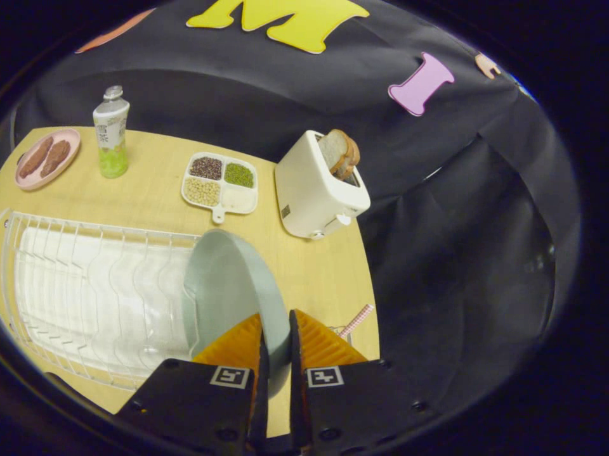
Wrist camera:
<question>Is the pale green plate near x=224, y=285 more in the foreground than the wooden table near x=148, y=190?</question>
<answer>Yes.</answer>
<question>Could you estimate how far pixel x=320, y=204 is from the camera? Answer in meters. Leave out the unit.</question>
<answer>0.370</answer>
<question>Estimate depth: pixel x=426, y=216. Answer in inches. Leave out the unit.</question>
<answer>30.5</answer>
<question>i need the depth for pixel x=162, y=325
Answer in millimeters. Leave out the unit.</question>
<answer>216</answer>
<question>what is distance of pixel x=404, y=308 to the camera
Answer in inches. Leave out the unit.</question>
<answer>30.8</answer>
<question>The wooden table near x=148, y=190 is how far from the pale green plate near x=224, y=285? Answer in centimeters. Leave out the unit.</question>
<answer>29.2</answer>
